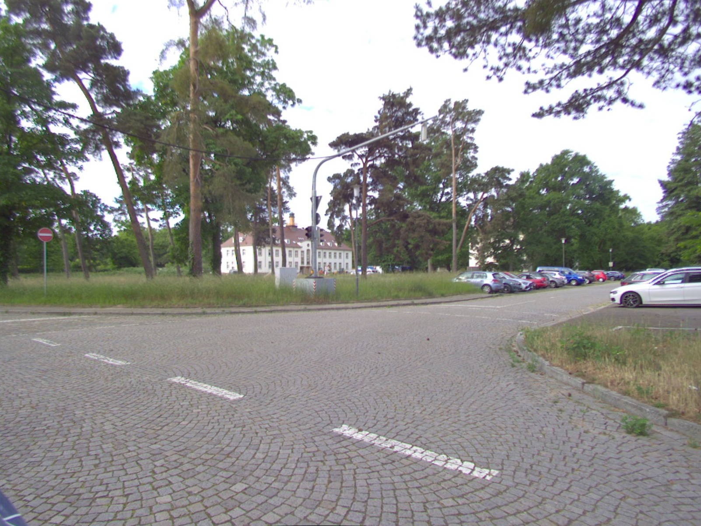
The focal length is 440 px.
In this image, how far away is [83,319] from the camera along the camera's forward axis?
14.8 meters

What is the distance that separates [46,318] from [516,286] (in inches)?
1087

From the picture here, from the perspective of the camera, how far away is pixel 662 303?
58.8 feet

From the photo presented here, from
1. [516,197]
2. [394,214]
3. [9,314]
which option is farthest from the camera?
[516,197]

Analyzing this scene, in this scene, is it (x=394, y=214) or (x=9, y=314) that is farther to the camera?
(x=394, y=214)

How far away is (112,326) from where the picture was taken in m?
12.6

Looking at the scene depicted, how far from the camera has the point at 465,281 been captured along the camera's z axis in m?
29.0

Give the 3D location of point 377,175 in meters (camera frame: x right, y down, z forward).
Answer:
(2.10, -6.69, 34.35)

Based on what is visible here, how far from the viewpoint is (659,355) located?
6.66 meters

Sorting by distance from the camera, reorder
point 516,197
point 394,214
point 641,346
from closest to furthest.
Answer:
point 641,346 → point 394,214 → point 516,197

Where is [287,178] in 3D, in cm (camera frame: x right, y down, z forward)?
(-879, -1141, 5998)

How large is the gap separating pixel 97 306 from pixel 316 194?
10580mm

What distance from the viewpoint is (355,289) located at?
20.9 meters

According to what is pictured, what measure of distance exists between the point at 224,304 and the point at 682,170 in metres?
83.6

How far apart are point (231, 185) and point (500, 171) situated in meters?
64.0

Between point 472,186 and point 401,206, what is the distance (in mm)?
47906

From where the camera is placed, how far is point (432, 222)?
32.3 meters

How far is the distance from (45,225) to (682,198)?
88.5m

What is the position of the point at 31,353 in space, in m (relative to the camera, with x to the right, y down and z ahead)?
(-6.06, 1.67, 7.94)

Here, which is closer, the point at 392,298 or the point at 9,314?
the point at 9,314

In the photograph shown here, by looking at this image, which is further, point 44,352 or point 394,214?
point 394,214

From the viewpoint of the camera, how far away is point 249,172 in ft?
87.9

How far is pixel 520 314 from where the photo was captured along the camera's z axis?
1617 centimetres
